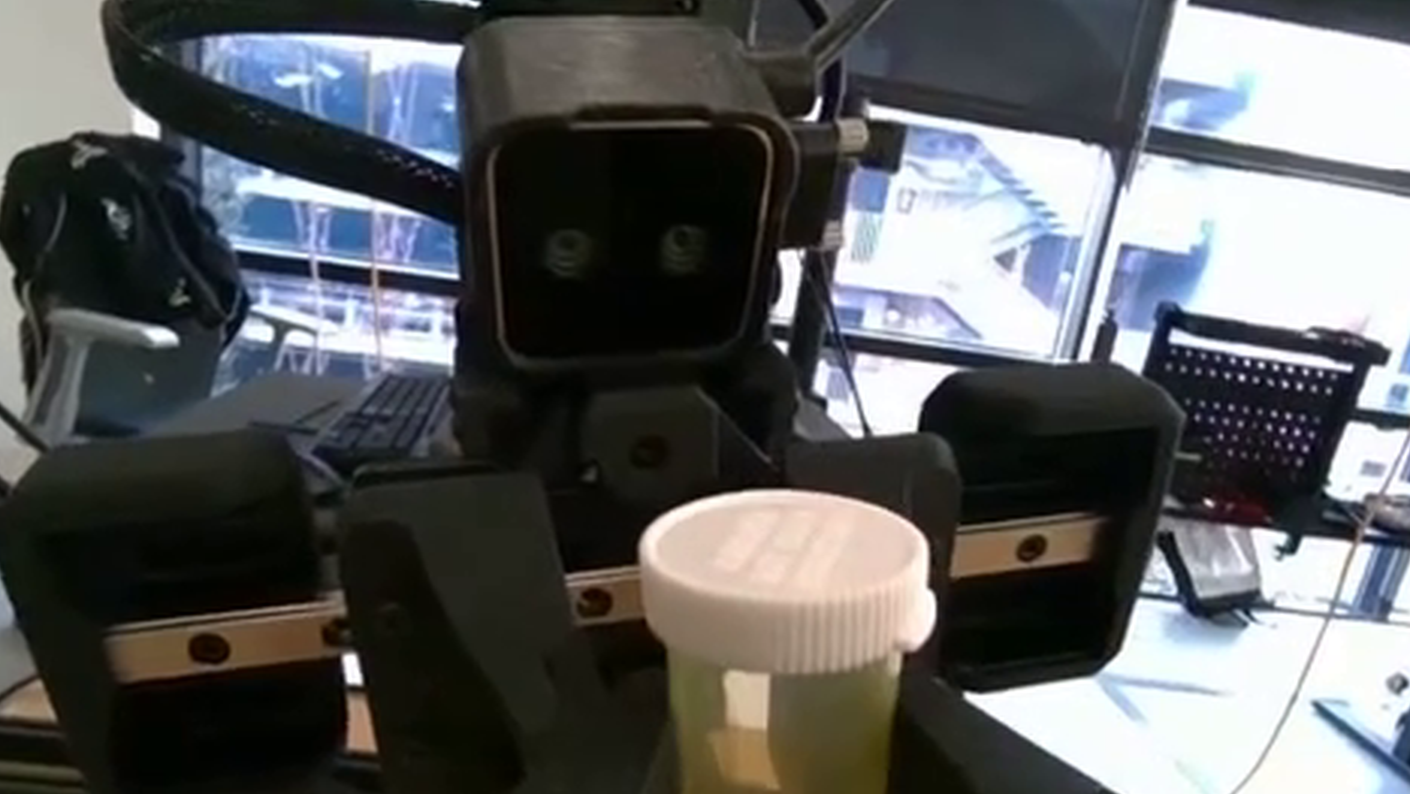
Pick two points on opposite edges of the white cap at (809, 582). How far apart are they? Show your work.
Actual size ~ 2.7 cm
Endpoints: (641, 582), (925, 582)
Size in pixels = 925 - 641 = 284 px
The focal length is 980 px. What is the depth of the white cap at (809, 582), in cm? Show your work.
Depth = focal length * actual size / size in pixels = 980 * 2.7 / 284 = 9.3 cm
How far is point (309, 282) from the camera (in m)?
3.401
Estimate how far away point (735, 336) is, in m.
0.178
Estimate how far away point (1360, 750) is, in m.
2.887
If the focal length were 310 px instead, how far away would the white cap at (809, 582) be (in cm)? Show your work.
Depth = focal length * actual size / size in pixels = 310 * 2.7 / 284 = 2.9 cm
